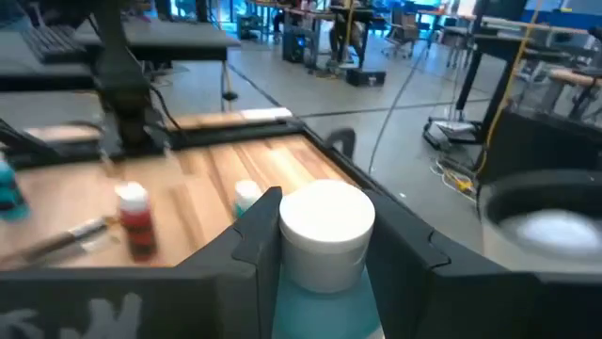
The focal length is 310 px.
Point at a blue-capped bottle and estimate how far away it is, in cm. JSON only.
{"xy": [15, 201], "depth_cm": 40.4}
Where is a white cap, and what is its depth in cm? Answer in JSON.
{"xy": [133, 194], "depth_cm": 33.4}
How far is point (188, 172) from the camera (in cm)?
55.6
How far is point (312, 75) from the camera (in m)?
4.619
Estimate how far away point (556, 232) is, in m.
0.221
